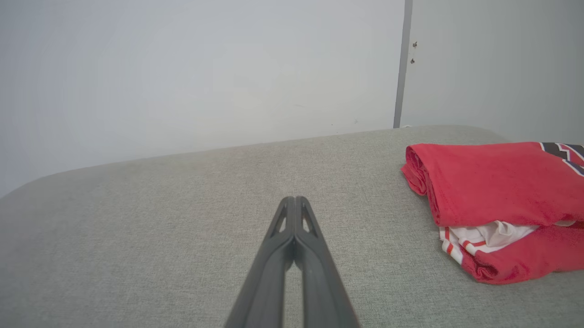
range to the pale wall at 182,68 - 556 mm.
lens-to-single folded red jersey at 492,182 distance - 219 mm.
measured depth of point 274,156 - 381 mm.
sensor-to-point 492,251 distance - 184 mm.
